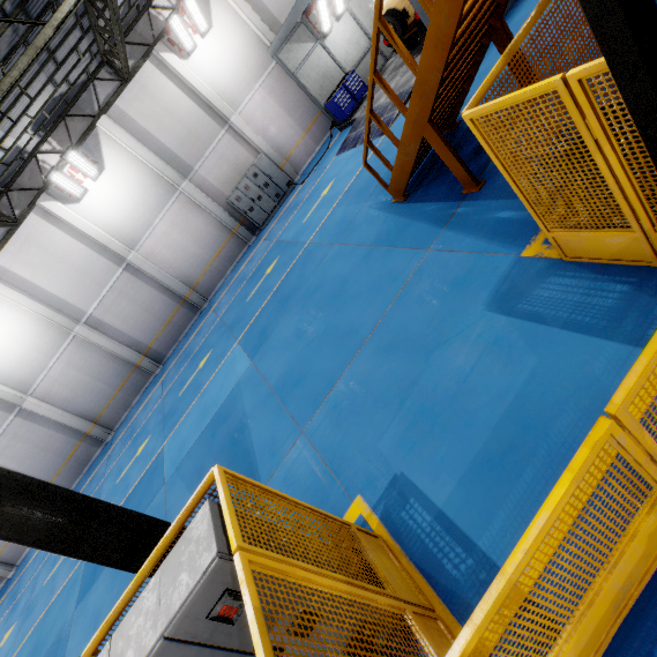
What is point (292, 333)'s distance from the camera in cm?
914

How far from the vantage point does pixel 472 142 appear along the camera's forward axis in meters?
7.75

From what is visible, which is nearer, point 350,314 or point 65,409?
point 350,314

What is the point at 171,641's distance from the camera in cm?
265

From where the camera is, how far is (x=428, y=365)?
5.24 m

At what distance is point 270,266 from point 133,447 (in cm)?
878

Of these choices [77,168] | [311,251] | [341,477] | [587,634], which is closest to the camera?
[587,634]

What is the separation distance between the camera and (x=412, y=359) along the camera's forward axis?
218 inches

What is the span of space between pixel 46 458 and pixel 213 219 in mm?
13851

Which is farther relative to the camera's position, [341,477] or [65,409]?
[65,409]

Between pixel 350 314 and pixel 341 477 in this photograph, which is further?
pixel 350 314

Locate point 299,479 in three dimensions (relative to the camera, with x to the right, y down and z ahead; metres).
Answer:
(-0.47, 2.41, 5.93)

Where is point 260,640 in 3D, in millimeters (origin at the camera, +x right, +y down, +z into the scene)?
(-350, 1588, 1901)

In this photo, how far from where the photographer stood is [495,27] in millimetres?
6189

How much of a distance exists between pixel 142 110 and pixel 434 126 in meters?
15.0

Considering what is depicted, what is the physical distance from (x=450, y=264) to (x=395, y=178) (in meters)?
3.04

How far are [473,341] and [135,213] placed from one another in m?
16.6

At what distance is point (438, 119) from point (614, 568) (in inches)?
290

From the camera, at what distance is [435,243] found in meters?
6.74

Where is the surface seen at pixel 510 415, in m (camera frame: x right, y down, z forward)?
(1.93, 0.92, 4.00)

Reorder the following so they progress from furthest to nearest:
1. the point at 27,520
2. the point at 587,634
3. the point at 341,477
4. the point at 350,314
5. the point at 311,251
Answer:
the point at 311,251 > the point at 350,314 > the point at 341,477 > the point at 27,520 > the point at 587,634

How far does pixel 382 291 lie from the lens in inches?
282

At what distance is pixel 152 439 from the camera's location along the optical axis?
506 inches
